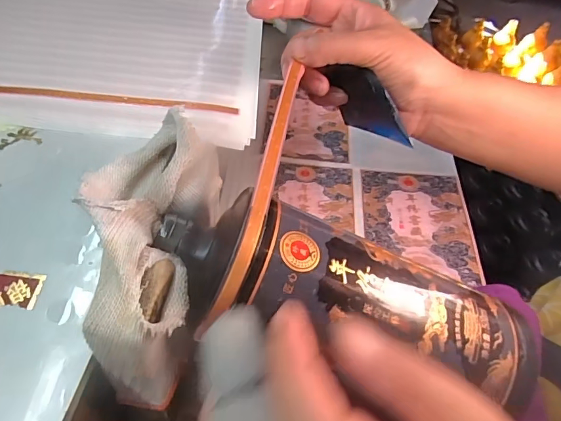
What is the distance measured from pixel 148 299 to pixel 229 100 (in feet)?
1.47

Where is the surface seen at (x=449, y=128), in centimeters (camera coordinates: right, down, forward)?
(12.1, -5.9, 31.7)

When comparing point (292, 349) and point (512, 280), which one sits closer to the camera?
point (292, 349)

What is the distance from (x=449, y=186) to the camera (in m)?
0.44

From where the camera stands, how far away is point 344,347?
15.6cm

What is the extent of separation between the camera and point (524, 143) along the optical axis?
328 mm

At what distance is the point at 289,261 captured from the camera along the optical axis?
0.634 feet

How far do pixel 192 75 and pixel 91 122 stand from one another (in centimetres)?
31.3

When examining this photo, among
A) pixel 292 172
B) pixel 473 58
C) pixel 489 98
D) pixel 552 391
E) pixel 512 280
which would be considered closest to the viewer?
pixel 489 98

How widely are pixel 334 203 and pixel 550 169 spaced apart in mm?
173

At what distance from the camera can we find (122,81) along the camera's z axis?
55.5 centimetres

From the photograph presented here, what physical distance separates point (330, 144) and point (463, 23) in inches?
69.14

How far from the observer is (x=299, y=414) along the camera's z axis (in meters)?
0.14

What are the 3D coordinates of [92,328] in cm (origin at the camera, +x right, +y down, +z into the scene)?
(-7.5, 4.7, 16.9)

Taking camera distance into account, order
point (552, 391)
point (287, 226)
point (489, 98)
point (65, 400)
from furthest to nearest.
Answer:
point (552, 391) → point (489, 98) → point (287, 226) → point (65, 400)

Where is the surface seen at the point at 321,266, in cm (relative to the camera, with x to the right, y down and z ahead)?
(1.9, 2.5, 19.8)

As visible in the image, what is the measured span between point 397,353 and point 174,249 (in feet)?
0.37

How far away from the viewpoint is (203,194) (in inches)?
8.90

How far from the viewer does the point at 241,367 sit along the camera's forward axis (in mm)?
146

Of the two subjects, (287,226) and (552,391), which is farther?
(552,391)

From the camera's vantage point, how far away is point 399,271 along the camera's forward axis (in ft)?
0.71

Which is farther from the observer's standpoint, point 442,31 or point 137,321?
point 442,31

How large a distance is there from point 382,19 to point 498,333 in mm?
210
